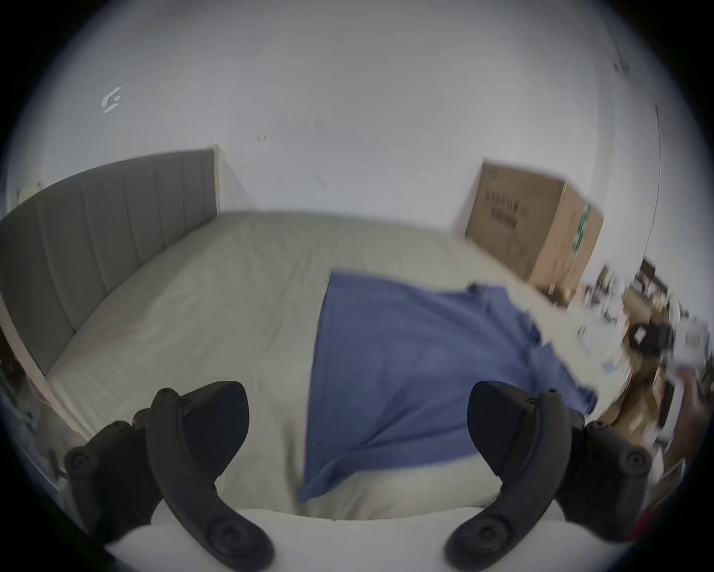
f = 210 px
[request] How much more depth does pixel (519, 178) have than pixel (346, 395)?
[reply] 461 mm.
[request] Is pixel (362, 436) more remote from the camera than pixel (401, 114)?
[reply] No.
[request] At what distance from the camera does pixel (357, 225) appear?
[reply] 993 mm.
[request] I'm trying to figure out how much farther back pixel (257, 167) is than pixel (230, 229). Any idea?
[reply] 139 mm.
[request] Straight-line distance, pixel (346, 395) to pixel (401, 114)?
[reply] 1216 mm.
